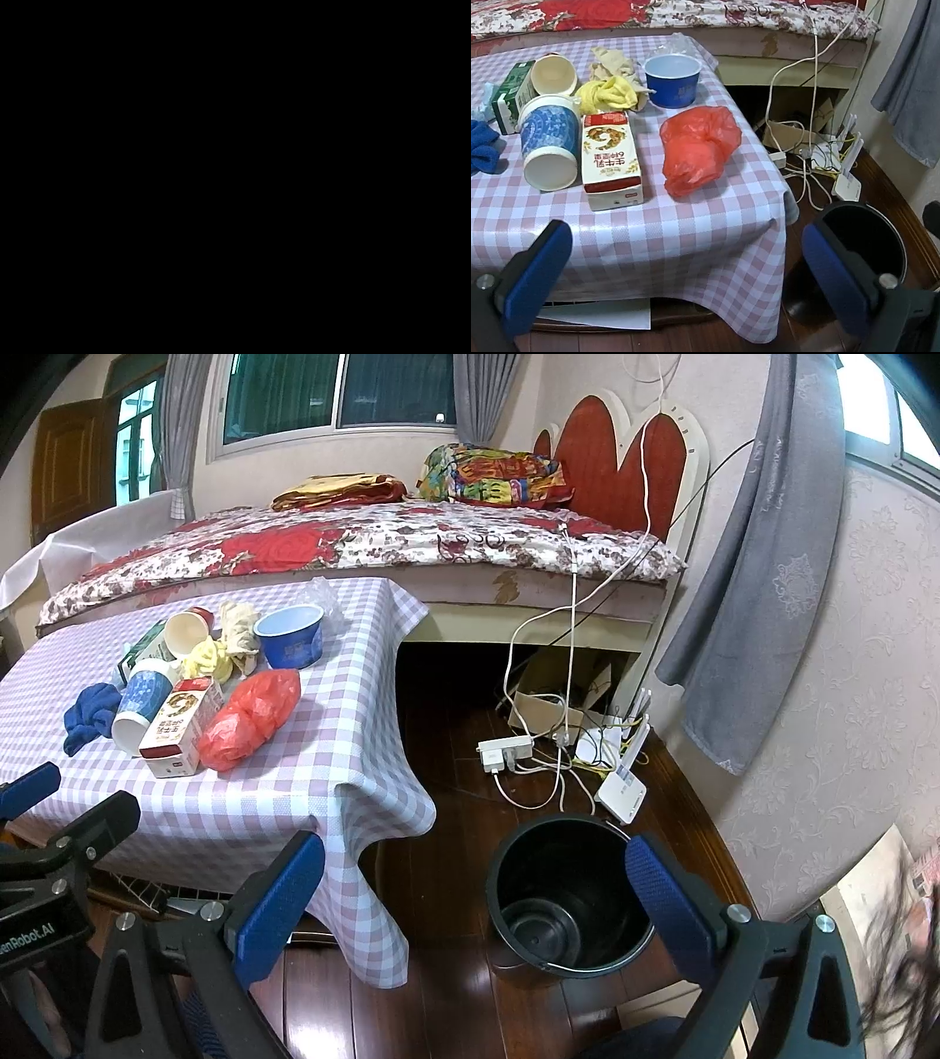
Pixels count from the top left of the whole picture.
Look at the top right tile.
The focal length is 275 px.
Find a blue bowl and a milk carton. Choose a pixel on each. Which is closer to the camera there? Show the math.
Blue bowl: pixel (673, 80), depth ≈ 34.1 cm
Milk carton: pixel (611, 159), depth ≈ 24.1 cm
Compare the depths: 24.1 < 34.1
Closer: milk carton
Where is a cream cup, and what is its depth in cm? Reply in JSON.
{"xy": [556, 75], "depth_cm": 37.6}
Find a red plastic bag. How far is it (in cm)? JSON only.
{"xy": [697, 147], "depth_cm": 23.7}
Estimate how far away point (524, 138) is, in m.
0.235
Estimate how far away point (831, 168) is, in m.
0.898
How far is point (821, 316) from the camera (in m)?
0.489
